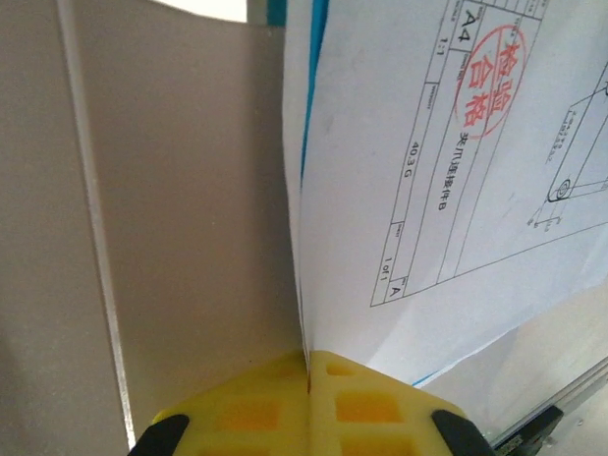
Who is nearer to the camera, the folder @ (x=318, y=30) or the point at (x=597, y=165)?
the folder @ (x=318, y=30)
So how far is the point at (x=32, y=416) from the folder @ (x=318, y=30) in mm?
79 millimetres
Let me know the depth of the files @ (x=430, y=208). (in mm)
97 millimetres
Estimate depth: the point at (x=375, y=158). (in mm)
79 millimetres
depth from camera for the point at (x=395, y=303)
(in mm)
110 millimetres
